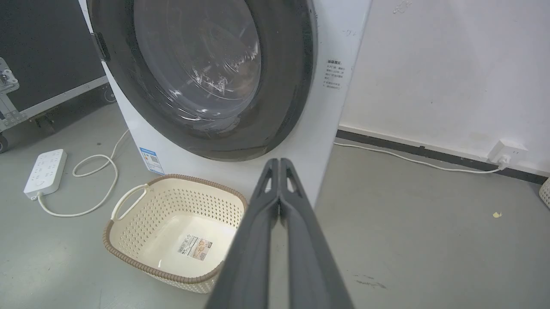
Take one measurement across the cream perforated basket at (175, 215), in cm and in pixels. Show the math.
Real size ≈ 25.5 cm
Opposite edges: (151, 275), (192, 177)
Size in the image = √((192 - 151)² + (275 - 177)²) = 106 px
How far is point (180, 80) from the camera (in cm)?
51.5
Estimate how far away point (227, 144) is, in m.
0.47
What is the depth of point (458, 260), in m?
0.57
